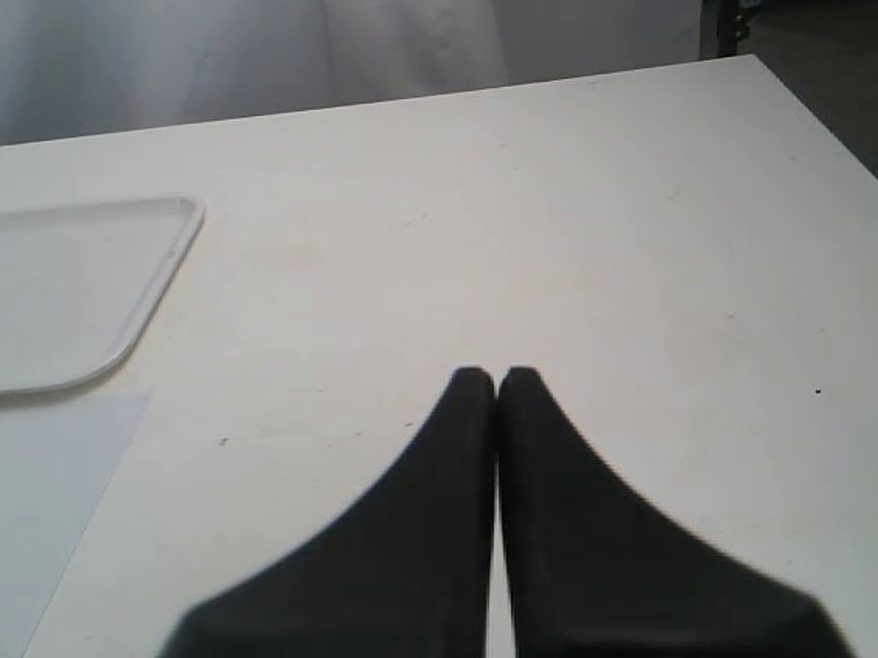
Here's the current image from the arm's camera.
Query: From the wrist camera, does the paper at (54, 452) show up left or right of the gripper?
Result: left
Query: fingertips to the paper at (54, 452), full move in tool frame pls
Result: left by 8.0 inches; down by 5.6 inches; forward by 8.3 inches
